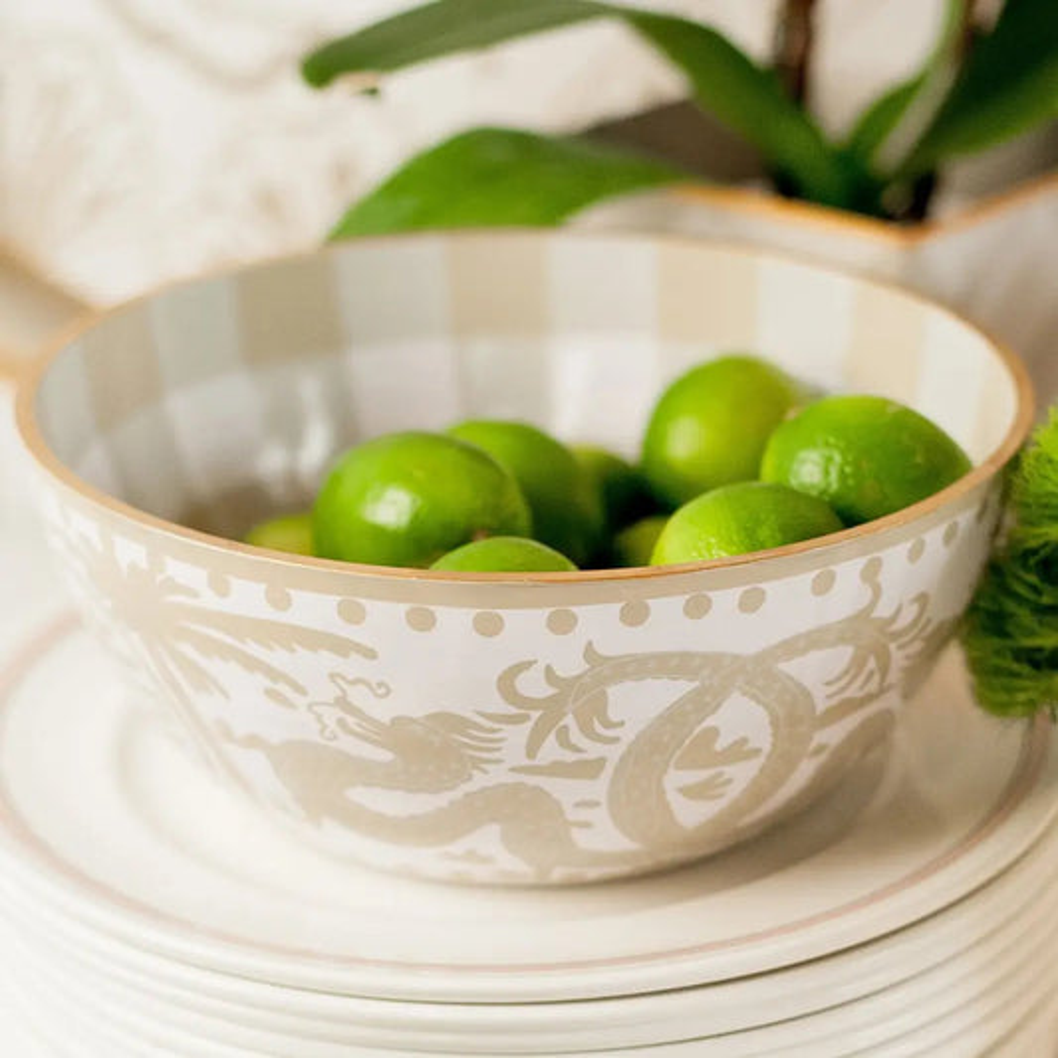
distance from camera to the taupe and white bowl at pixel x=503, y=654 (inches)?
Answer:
About 19.1 in
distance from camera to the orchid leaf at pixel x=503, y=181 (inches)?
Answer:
About 27.2 in
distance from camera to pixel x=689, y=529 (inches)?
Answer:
About 21.0 in
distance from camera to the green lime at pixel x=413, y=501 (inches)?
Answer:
About 22.0 in
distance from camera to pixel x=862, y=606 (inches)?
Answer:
About 19.9 in
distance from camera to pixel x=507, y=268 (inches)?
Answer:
About 27.5 in
